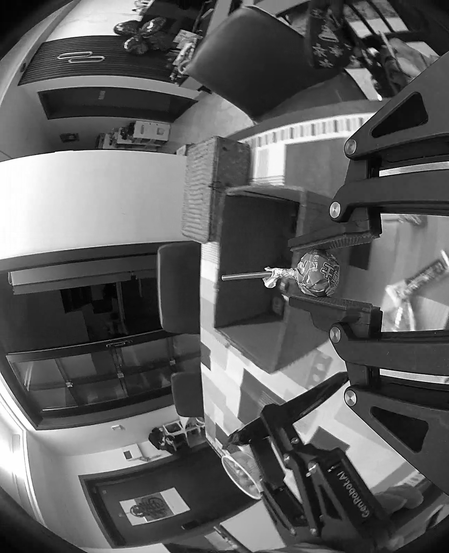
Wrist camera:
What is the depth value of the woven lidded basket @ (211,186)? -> Approximately 43.0 centimetres
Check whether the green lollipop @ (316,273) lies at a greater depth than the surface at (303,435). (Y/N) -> N
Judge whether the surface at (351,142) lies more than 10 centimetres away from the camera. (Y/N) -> N
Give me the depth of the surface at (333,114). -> Approximately 27.0 centimetres
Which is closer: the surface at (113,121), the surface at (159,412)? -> The surface at (159,412)
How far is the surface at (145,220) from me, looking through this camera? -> Approximately 123.8 centimetres
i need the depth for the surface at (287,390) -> Approximately 43.8 centimetres
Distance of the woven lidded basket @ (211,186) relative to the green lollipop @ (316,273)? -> Approximately 39.2 centimetres
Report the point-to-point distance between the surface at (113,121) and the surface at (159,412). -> Approximately 397.6 centimetres
